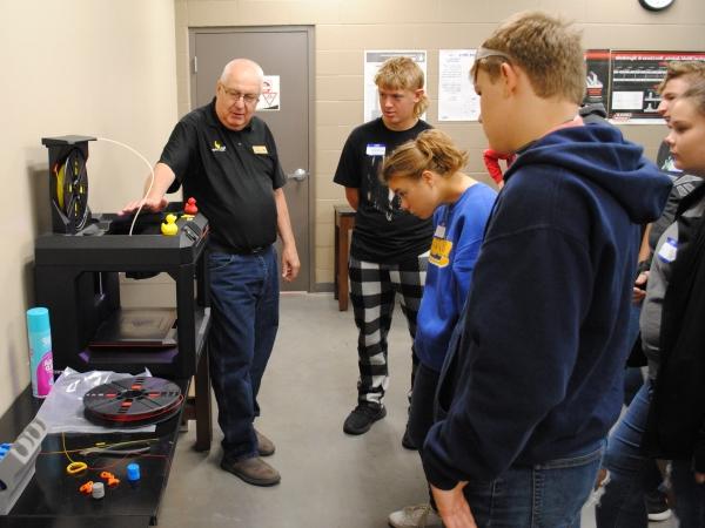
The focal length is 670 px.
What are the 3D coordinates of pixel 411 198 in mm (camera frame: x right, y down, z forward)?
(177, -195, 2012)

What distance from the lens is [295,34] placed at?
482 centimetres

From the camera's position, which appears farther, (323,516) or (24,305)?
(323,516)

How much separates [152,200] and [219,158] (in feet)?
1.38

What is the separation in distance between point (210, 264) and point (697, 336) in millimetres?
1580

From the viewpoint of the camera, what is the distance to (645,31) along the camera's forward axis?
494 centimetres

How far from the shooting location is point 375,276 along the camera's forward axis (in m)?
2.79

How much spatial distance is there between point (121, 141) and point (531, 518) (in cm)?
231

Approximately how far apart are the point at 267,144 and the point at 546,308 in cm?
183

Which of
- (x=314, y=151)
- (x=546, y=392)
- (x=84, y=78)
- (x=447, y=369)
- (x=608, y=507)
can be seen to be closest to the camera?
(x=546, y=392)

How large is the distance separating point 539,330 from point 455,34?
433 cm

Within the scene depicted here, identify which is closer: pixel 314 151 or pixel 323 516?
pixel 323 516

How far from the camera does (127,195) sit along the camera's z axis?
112 inches

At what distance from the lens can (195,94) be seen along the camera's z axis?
487 centimetres

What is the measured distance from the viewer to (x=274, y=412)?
123 inches

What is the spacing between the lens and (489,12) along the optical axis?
4859 mm

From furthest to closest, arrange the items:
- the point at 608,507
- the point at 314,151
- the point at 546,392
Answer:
the point at 314,151 > the point at 608,507 > the point at 546,392

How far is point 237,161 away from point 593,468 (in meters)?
1.71

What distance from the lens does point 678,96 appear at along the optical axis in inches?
64.6

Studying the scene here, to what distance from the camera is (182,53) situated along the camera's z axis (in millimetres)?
4793

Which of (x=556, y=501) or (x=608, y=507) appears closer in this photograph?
(x=556, y=501)

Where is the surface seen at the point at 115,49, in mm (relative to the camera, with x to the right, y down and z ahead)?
(-956, -866, 2721)

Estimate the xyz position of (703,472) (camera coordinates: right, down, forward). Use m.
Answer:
(0.72, 0.43, 1.38)
